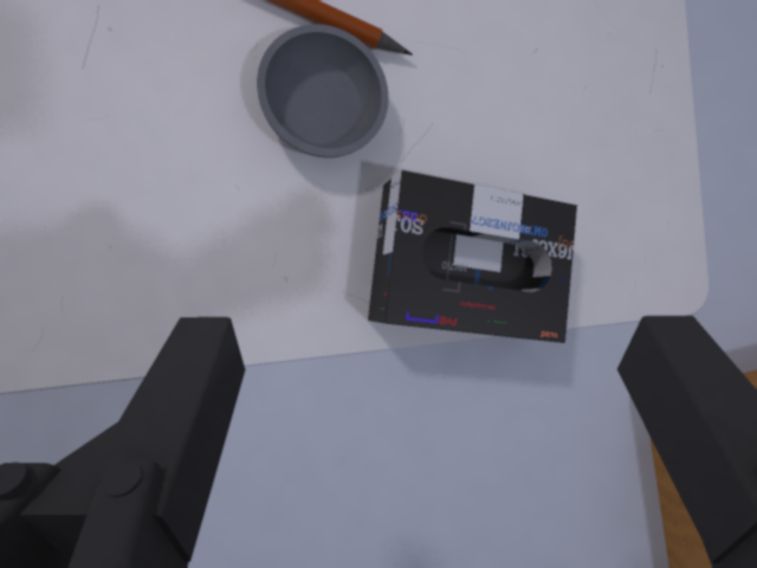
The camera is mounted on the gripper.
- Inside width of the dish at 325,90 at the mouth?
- 4.6 cm.
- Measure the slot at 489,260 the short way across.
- 2.1 cm.
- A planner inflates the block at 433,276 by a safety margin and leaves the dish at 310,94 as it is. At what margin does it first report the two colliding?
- 1.6 cm.
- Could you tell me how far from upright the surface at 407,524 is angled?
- 90 degrees.
